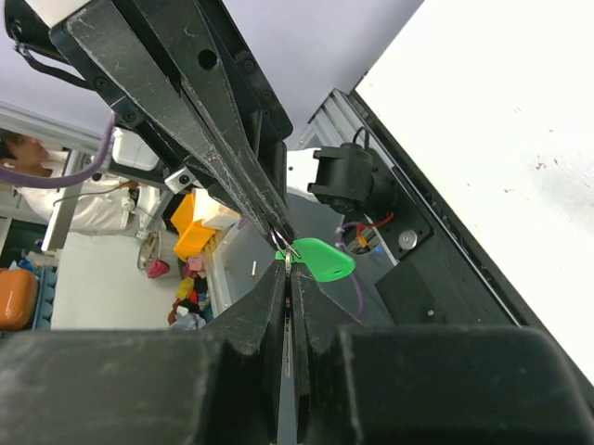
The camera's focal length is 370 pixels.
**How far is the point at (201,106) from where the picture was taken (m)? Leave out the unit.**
0.148

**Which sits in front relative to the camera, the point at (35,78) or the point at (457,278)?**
point at (457,278)

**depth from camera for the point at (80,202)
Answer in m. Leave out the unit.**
1.351

